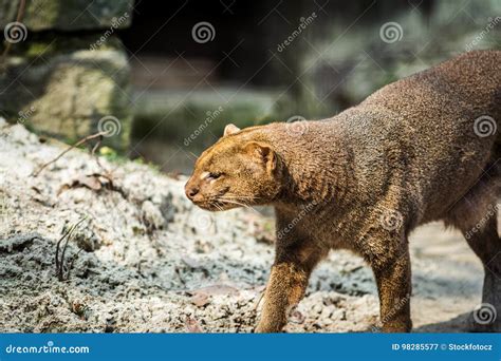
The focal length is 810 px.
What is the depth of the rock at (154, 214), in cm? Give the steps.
Edge pixels: (144, 201), (160, 229)
Physical size ≈ 26.5 cm
Apparent size = √((160 − 144)² + (229 − 201)²) = 32 px
Distance from the camera = focal length × physical size ÷ apparent size = 810 × 26.5 ÷ 32 = 670.8 cm
